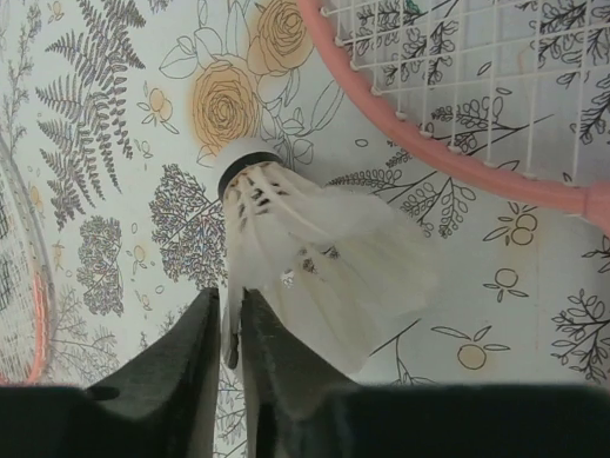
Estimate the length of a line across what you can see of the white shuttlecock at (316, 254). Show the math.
Physical size ≈ 6.3 cm
Opposite edges: (227, 259), (428, 250)
Apparent size = √((428 - 227)² + (259 - 250)²) = 201 px
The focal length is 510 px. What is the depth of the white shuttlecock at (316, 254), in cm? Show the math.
Distance = focal length × physical size / apparent size = 510 × 6.3 / 201 = 16.0 cm
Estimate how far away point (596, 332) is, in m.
0.128
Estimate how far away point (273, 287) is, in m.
0.147
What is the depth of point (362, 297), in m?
0.162
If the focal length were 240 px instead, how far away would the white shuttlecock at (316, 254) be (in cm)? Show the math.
Distance = focal length × physical size / apparent size = 240 × 6.3 / 201 = 7.5 cm
